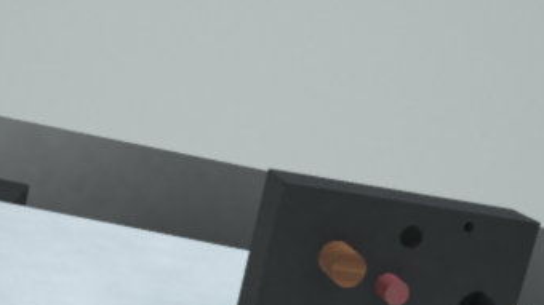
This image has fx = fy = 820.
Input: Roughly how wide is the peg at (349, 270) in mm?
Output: about 19 millimetres
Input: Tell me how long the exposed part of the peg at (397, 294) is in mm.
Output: about 13 millimetres
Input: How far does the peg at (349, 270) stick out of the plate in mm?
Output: about 20 millimetres
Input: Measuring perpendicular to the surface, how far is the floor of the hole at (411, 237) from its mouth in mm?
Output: about 9 millimetres
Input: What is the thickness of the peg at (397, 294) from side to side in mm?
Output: about 14 millimetres
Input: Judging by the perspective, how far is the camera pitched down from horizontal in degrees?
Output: about 9 deg
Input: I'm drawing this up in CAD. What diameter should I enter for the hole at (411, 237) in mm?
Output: about 14 millimetres
